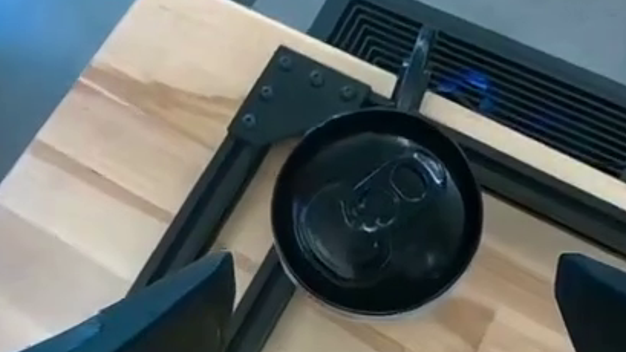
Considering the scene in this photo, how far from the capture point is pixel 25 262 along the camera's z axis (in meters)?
0.303

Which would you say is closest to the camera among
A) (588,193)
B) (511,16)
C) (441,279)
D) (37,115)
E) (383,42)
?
(441,279)

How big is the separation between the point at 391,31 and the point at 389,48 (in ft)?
0.084

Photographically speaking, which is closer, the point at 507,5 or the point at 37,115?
the point at 507,5

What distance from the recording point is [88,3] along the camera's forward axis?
1469 millimetres

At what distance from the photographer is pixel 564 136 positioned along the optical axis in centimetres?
60.5

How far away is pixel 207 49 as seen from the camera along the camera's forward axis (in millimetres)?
329

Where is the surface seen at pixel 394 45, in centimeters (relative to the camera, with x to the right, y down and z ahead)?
(11.1, -17.8, 67.2)

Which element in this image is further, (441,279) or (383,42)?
(383,42)

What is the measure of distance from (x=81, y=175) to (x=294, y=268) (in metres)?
0.236

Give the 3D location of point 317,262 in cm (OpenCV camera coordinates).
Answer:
(0.1, 2.2, 12.4)

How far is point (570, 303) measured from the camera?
9.7cm

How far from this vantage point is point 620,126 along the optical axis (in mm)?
598

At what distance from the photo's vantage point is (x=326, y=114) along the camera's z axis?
11.06 inches

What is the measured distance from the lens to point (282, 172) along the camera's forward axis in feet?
0.429

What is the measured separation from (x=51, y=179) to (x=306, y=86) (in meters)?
0.168

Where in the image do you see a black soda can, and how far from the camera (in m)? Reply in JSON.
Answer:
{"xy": [377, 213], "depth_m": 0.125}

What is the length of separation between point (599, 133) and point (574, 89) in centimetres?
6.6
